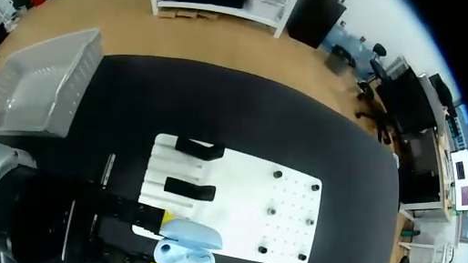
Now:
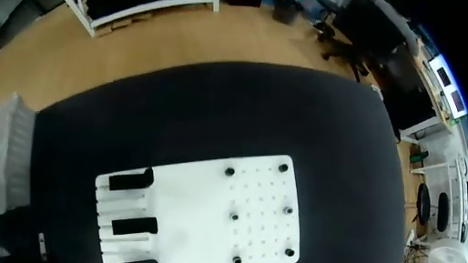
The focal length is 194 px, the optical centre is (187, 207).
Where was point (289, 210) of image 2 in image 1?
[311, 222]
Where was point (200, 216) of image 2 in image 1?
[244, 201]
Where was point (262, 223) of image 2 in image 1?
[288, 225]
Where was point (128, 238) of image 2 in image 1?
[172, 200]
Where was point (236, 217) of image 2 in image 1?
[273, 212]
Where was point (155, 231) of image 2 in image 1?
[210, 199]
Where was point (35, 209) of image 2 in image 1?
[69, 143]
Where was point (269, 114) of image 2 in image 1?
[315, 142]
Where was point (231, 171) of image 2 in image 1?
[279, 174]
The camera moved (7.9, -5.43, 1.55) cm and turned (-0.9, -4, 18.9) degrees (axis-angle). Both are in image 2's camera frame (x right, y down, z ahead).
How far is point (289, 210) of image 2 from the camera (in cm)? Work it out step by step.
Match in image 1: (311, 222)
Lens distortion: too large to triangulate
Depth by eye ≈ 24.3 cm
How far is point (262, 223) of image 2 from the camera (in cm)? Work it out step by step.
Match in image 1: (288, 225)
Lens distortion: too large to triangulate
Depth by eye ≈ 25.2 cm
